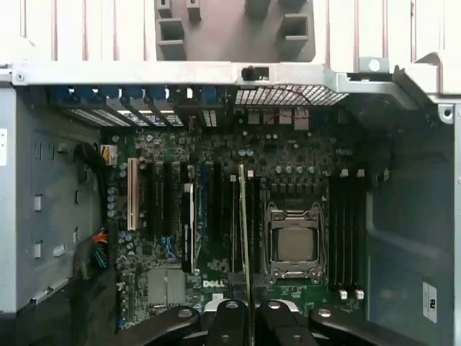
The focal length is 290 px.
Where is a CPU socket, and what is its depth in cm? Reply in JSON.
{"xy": [293, 234], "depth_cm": 34.9}
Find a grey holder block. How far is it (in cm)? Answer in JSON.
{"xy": [163, 14], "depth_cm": 35.3}
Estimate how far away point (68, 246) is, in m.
0.277
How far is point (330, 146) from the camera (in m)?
0.358
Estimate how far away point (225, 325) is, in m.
0.099
